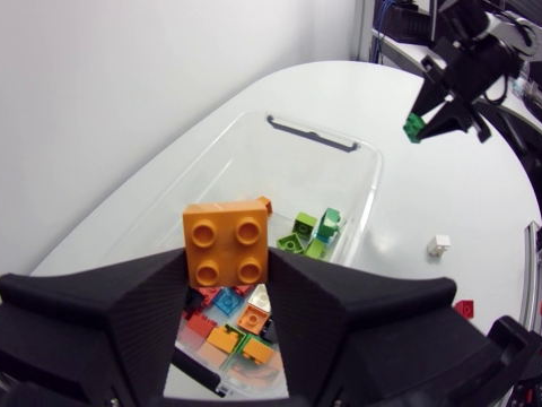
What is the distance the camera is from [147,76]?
41.3cm

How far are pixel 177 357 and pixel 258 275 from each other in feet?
0.35

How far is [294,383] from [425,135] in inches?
13.43

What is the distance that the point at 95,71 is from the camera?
1.029ft

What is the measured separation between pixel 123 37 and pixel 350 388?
0.51 meters

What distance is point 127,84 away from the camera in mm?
383

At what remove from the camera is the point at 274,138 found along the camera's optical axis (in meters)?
0.33

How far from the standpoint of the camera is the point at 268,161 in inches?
14.61

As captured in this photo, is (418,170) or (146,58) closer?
(146,58)

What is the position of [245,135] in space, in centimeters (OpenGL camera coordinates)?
(-3.2, 8.9, -32.4)

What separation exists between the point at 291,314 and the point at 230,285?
1.38 inches

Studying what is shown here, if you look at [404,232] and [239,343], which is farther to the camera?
[404,232]

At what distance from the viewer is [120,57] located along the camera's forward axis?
0.34 m

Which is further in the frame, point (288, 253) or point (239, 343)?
point (239, 343)

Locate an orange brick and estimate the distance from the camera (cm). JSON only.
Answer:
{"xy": [227, 240], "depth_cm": 10.0}

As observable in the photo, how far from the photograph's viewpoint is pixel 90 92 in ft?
1.07

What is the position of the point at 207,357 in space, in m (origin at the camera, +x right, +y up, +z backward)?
(-0.050, -0.139, -0.194)

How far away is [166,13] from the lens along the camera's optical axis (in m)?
0.36
